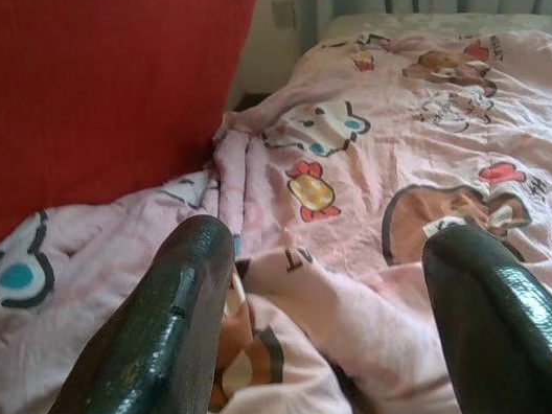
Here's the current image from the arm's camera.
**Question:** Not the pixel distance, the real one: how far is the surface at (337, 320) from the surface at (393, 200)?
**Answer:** ~30.6 centimeters

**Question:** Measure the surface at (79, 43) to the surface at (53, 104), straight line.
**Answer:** Roughly 5.7 centimeters.

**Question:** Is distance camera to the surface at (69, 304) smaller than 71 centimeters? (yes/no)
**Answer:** yes

